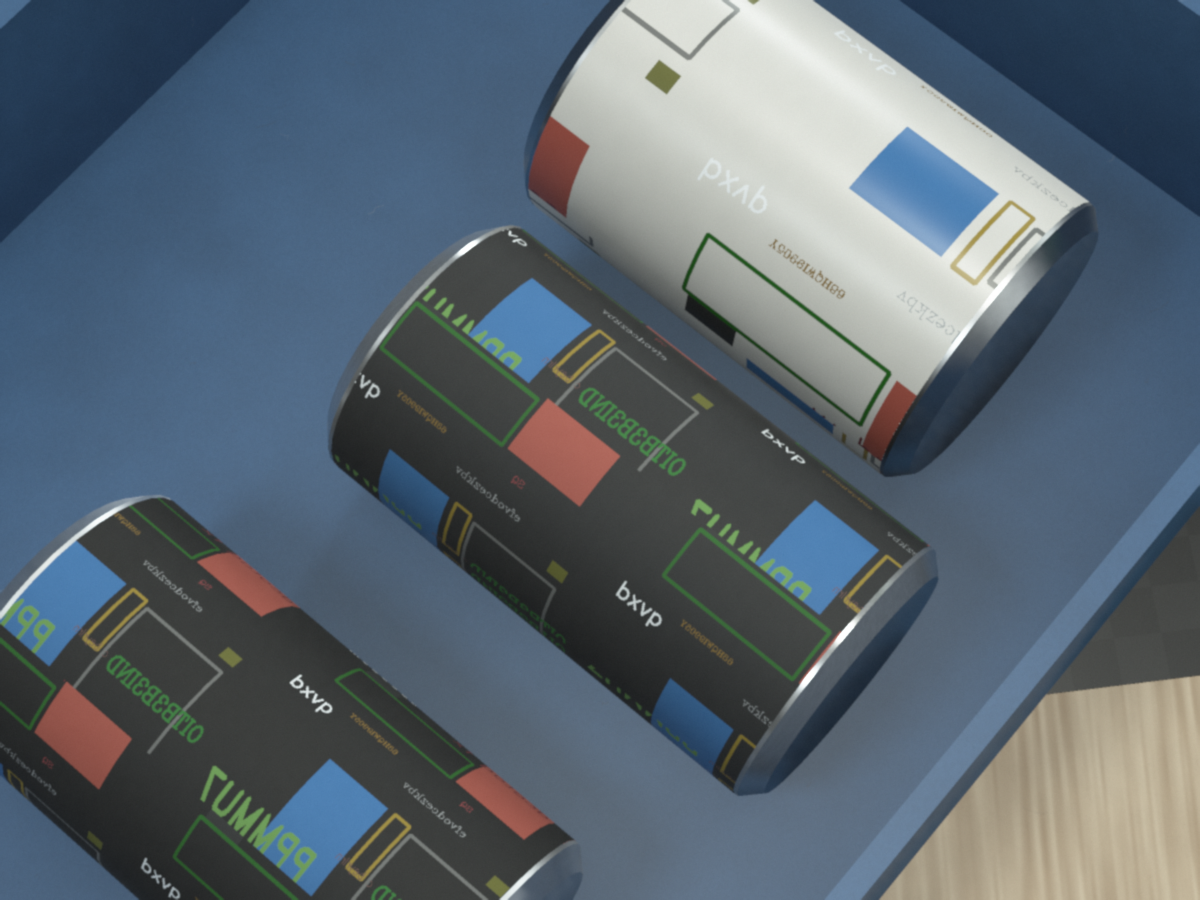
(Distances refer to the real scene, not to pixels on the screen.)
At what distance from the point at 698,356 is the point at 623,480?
3.44 inches

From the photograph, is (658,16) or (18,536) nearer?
(658,16)

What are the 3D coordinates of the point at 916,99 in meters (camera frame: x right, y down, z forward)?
(0.068, -0.075, 0.549)

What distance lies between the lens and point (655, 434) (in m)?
0.52

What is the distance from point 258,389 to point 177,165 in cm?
6.2

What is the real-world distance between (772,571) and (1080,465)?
111mm

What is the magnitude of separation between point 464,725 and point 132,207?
0.15 m

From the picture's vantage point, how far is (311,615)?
0.58m

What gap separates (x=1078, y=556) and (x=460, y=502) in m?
0.15

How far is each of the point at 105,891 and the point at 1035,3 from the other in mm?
289

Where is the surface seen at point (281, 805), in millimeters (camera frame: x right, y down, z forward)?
(-61, 68, 495)

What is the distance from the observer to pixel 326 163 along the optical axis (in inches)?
24.30

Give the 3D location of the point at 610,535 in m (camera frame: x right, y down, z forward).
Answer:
(0.002, 0.017, 0.519)

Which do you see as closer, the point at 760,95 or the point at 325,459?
the point at 760,95

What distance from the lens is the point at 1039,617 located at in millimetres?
578

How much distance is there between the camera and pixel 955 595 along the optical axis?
580mm

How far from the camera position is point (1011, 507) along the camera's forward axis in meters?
0.59

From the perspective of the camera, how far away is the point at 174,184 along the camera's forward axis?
2.017 ft

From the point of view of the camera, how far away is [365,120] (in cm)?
62.1

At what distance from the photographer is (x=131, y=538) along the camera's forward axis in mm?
519
